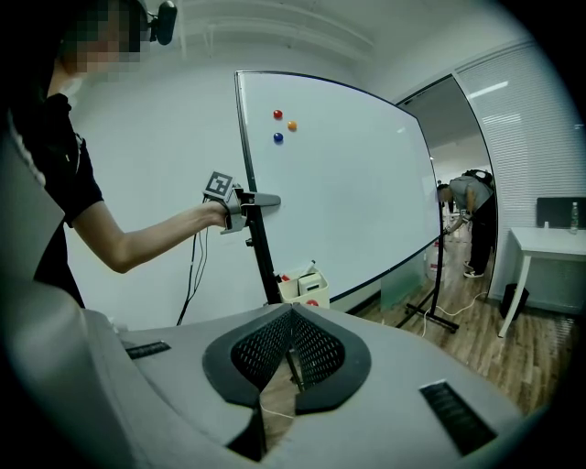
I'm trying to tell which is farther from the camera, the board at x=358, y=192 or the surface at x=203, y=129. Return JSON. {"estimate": "surface at x=203, y=129"}
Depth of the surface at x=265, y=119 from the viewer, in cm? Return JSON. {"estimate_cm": 32.7}
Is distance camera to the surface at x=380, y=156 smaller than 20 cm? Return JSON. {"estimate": false}
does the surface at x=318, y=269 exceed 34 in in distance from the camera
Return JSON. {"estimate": false}
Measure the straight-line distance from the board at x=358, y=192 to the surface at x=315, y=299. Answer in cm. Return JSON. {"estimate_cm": 36.3}
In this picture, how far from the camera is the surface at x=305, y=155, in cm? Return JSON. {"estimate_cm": 36.8}
